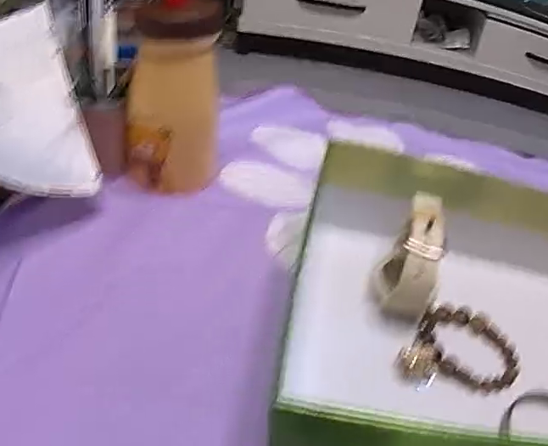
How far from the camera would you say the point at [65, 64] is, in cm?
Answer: 39.1 centimeters
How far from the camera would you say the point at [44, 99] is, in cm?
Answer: 36.8 centimeters
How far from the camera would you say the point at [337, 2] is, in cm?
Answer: 168.1 centimeters
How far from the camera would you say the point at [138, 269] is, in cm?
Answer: 32.7 centimeters
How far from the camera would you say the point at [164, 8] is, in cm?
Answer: 33.1 centimeters
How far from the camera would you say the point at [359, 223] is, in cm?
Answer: 36.9 centimeters
